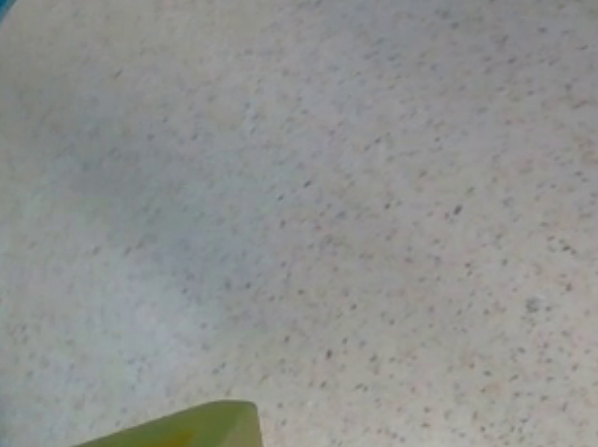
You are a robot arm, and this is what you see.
### Compute the depth of the spot at pixel (423, 250) in camera coordinates. I need it in centimeters. Return JSON.
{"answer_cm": 42.9}

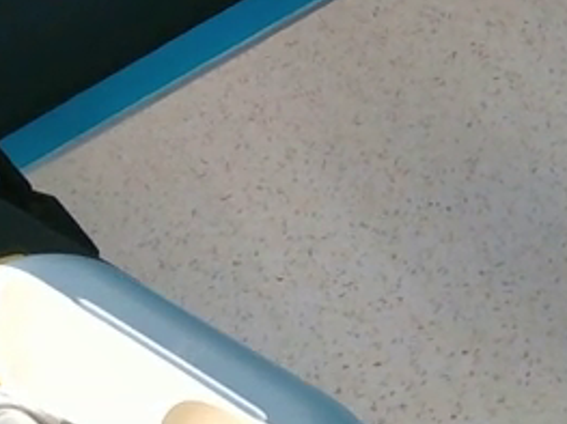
### Compute the depth of the spot at pixel (382, 147) in camera coordinates. I need it in centimeters. Return JSON.
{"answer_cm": 57.7}

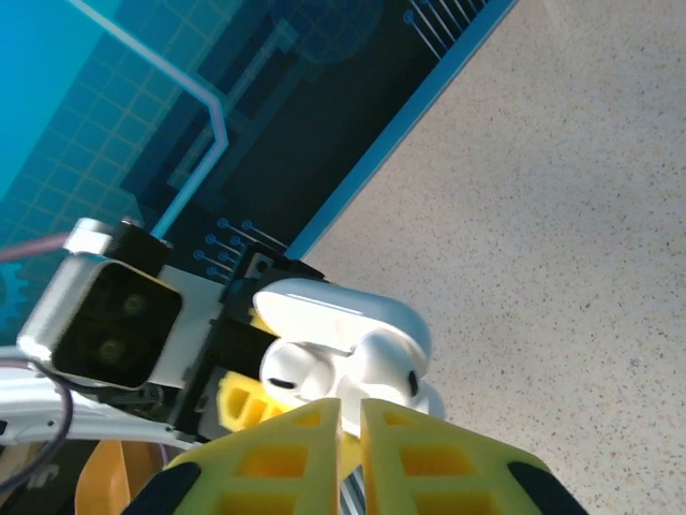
### Compute the depth of the spot at pixel (478, 451) in camera coordinates. I need it in centimeters. Return JSON.
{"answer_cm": 6.5}

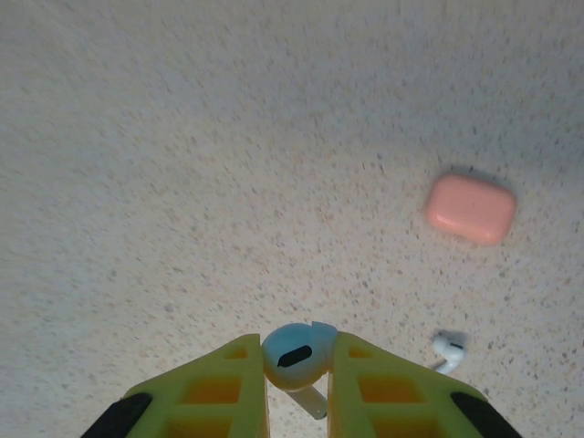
### Compute the depth of the spot at pixel (263, 305) in camera coordinates. I need it in centimeters. Return JSON.
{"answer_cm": 29.2}

